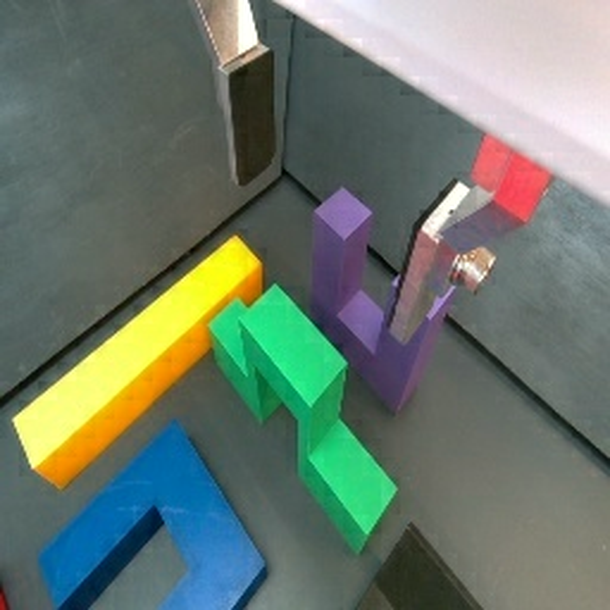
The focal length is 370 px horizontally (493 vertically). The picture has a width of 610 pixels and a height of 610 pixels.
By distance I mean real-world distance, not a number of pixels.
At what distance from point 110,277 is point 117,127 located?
0.103 meters

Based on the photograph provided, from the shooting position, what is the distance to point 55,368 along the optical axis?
320 mm

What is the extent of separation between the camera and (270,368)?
0.220 m

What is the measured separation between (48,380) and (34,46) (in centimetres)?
20.5

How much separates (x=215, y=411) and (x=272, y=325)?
11.3cm

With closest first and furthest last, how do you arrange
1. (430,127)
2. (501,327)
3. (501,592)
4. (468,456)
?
(501,592) < (468,456) < (501,327) < (430,127)

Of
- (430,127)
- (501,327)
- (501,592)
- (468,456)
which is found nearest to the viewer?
(501,592)

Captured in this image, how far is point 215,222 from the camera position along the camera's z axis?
0.392m

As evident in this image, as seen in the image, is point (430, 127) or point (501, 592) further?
point (430, 127)

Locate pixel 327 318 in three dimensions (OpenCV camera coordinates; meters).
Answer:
(0.026, 0.007, 0.320)

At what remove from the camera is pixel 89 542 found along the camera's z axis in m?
0.230

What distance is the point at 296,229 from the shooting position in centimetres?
40.1

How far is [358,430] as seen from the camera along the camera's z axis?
11.74 inches

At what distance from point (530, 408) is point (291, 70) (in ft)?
1.173

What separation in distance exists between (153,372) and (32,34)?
227 mm

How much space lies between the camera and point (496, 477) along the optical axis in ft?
0.922

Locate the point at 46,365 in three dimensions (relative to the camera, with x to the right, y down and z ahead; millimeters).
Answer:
(-218, 38, 321)

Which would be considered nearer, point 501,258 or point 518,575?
point 518,575

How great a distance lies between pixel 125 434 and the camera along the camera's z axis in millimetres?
294

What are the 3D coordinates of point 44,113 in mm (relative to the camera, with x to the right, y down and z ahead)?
(-209, -121, 305)

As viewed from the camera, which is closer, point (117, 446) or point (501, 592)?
point (501, 592)

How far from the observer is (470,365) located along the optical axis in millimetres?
326

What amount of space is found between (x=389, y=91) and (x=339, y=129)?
0.193 feet
